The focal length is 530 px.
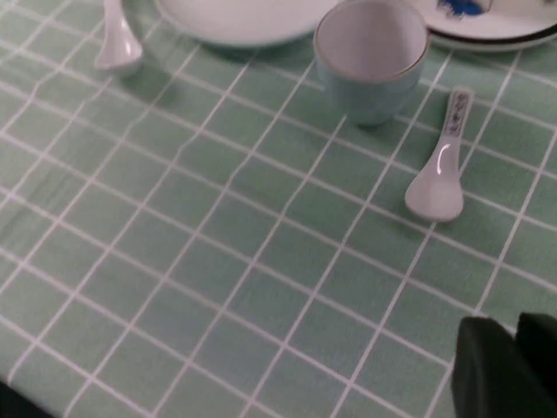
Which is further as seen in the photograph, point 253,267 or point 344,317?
point 253,267

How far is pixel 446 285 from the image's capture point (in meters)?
0.336

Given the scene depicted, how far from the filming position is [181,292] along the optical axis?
360 millimetres

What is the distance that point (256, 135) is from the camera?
1.336 ft

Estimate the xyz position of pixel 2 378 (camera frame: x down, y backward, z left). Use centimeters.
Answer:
(11.0, -35.3, 17.9)

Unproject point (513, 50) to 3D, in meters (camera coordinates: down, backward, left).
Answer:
(-0.126, -0.411, -0.186)

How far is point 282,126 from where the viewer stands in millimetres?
407

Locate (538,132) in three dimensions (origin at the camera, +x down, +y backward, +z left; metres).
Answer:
(-0.056, -0.375, -0.190)

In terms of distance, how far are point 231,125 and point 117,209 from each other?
0.106 metres

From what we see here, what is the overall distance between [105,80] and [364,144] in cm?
22.4

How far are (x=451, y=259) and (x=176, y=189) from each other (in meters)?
0.203

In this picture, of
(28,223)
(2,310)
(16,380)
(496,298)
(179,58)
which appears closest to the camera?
(496,298)

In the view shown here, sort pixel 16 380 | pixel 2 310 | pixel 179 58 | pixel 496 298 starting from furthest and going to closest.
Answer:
pixel 179 58 > pixel 2 310 > pixel 16 380 > pixel 496 298

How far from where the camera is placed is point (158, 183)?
0.400m

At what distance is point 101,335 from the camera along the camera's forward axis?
0.354 meters

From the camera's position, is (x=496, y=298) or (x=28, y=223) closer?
(x=496, y=298)

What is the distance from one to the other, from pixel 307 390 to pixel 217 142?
0.196 meters

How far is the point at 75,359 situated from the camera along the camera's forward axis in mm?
350

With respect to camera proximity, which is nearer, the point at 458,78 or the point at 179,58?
the point at 458,78

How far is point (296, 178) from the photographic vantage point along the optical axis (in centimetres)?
38.5

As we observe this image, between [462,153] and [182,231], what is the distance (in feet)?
0.688

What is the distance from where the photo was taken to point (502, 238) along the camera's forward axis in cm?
34.4

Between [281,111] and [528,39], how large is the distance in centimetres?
19.3
